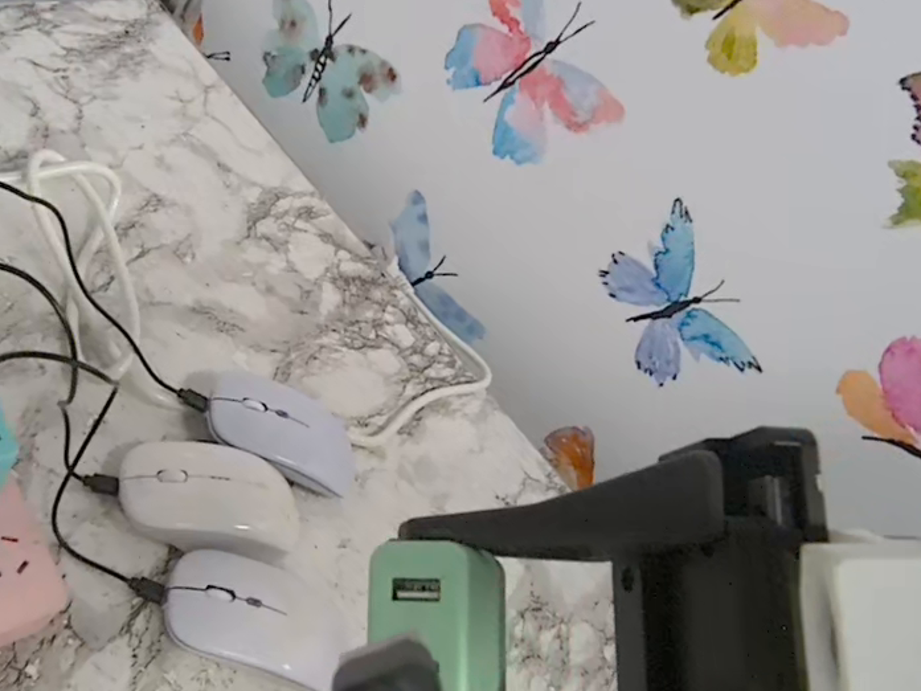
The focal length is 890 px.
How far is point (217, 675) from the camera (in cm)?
45.8
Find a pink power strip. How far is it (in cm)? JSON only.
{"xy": [0, 588], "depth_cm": 38.7}
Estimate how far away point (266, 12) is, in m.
0.839
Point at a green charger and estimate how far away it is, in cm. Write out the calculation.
Location: (433, 583)
Opposite edges: (368, 633), (504, 633)
Span in the image = 504 − 368 = 136 px
Actual span ≈ 3.3 cm
Depth = focal length × actual span ÷ span in the image = 890 × 3.3 ÷ 136 = 21.6 cm
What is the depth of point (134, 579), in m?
0.454
